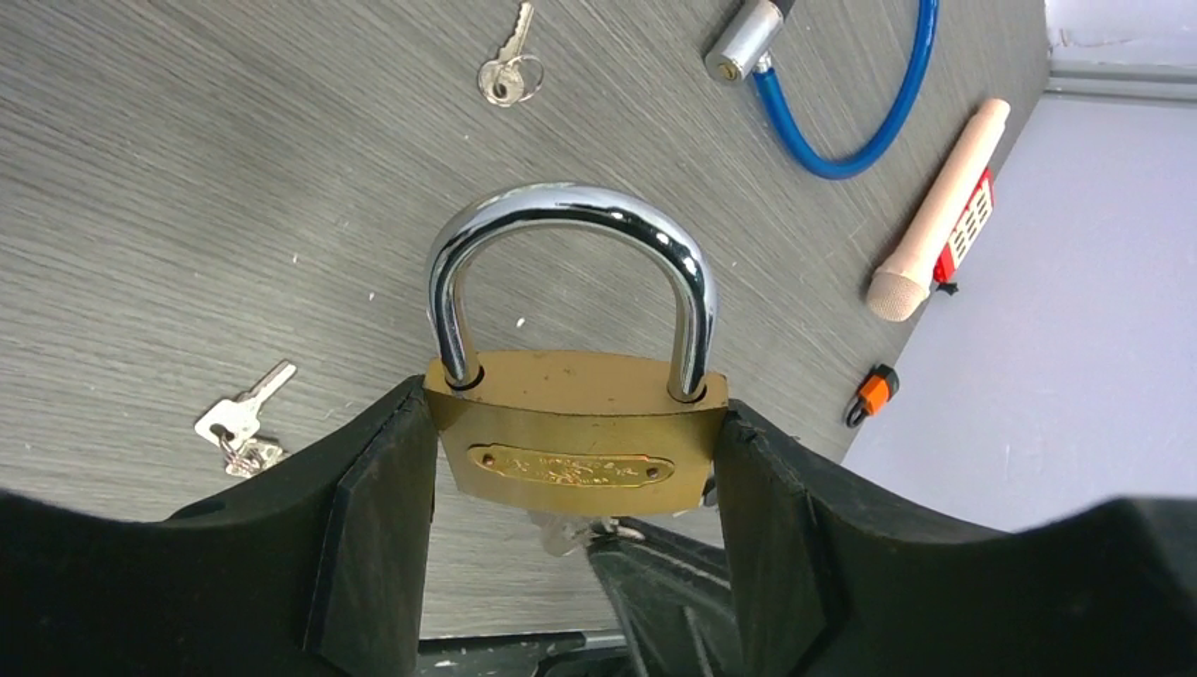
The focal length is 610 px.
Is the brass padlock wider than 9 cm across? Reply YES or NO.

NO

On the image's horizontal axis, does the key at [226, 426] fall left or right of the brass padlock?

left

compared to the key, is the brass padlock closer to or farther from the camera?

closer

